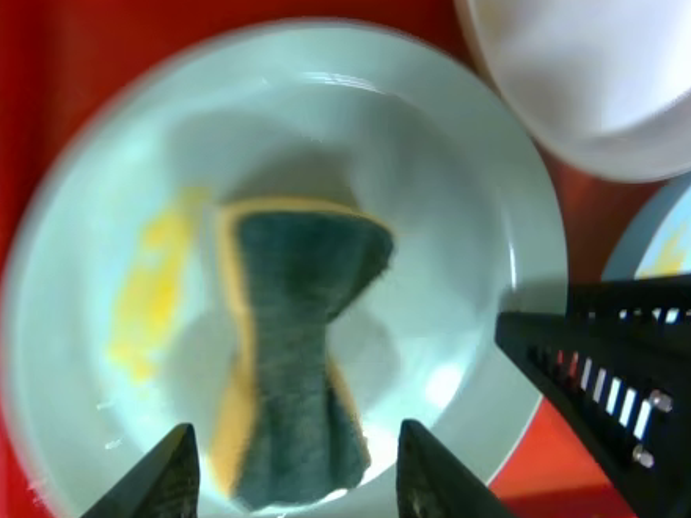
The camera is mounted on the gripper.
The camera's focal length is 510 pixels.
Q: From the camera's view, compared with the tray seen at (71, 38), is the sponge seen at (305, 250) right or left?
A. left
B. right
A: B. right
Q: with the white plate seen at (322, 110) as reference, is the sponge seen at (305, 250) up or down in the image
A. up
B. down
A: B. down
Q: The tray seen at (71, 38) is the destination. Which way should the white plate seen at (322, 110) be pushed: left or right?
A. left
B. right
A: A. left
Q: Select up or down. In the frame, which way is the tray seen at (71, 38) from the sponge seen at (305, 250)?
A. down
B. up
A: B. up
